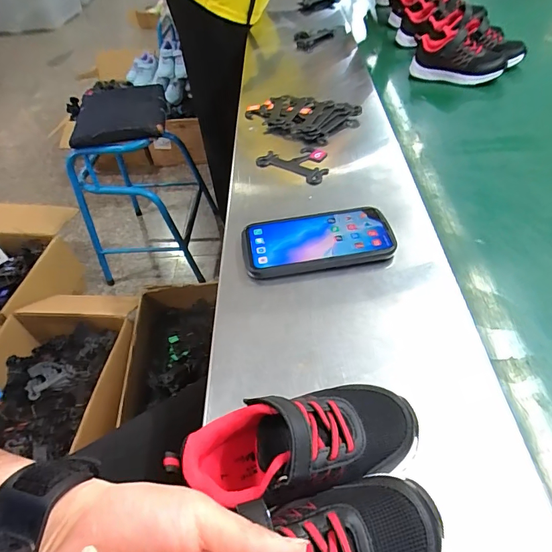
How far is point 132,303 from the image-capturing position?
1.078 metres

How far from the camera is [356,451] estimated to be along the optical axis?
0.259 meters

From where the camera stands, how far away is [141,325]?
3.487 ft

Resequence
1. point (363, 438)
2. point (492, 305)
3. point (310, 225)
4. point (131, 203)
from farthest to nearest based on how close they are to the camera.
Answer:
point (131, 203) → point (310, 225) → point (492, 305) → point (363, 438)

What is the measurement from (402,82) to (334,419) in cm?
80.9

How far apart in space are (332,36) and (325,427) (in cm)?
88.3

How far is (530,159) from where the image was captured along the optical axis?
1.905 feet

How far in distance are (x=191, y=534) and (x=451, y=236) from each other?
1.375 feet

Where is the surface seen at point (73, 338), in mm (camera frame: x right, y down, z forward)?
(-544, 168, 1084)

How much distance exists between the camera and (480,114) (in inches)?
26.59

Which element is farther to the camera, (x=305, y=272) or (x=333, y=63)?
(x=333, y=63)

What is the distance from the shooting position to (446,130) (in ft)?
2.127

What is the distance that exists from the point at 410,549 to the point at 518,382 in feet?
0.698

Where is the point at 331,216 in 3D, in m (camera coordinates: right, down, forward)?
(0.064, -0.069, 0.467)

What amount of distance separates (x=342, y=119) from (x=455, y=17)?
0.398 meters

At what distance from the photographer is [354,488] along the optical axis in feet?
0.764

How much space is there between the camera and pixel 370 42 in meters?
1.057

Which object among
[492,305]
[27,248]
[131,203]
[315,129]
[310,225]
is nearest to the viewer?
[492,305]

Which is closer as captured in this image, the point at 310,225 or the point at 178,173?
the point at 310,225

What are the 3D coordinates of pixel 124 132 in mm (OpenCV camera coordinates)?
(-384, -365, 1027)

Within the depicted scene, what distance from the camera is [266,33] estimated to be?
39.92 inches

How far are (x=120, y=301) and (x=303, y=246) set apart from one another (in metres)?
0.805

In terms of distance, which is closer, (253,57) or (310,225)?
(310,225)
